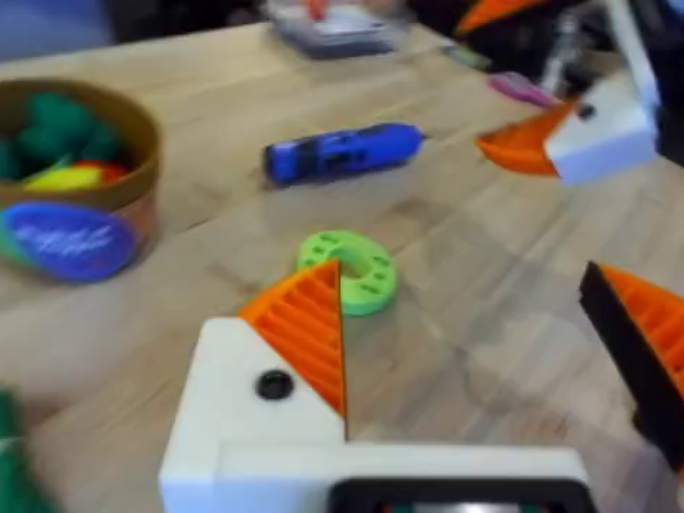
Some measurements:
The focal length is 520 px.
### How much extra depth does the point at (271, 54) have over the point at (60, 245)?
~41 centimeters.

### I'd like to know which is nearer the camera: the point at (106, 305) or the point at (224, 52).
The point at (106, 305).

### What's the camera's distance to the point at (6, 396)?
~29 centimeters.

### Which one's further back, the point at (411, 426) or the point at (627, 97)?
The point at (411, 426).

